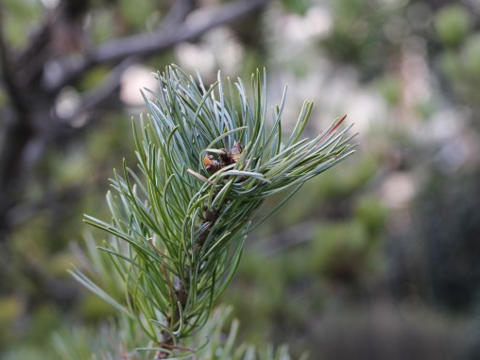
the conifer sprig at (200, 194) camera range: 38 centimeters
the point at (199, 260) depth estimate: 38 centimeters
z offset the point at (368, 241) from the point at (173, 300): 15 centimeters
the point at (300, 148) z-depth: 38 centimeters
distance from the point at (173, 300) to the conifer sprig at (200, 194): 4 centimeters
